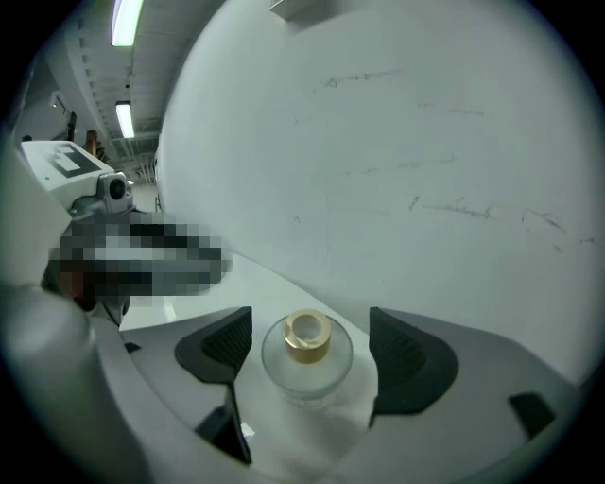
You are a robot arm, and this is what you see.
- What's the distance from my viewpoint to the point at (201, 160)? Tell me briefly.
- The point at (201, 160) appears at a camera distance of 40.8 centimetres.
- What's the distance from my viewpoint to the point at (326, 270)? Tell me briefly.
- The point at (326, 270) appears at a camera distance of 22.4 centimetres.
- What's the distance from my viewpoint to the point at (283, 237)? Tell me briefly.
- The point at (283, 237) appears at a camera distance of 26.2 centimetres.
